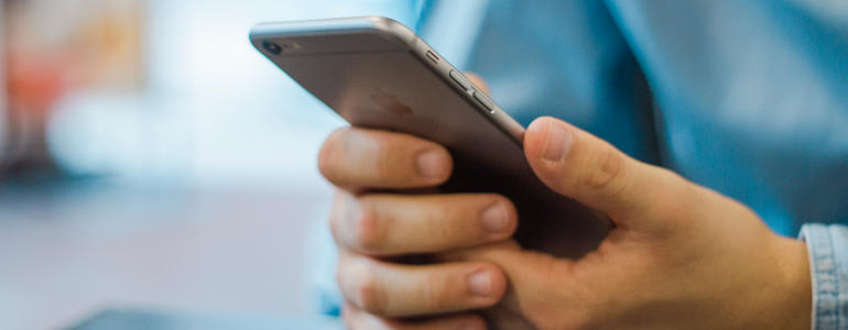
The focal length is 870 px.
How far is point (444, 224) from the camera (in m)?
0.30
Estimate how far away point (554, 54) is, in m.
0.40
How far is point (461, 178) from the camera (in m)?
0.32
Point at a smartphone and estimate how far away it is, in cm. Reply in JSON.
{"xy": [432, 112], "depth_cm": 27.4}
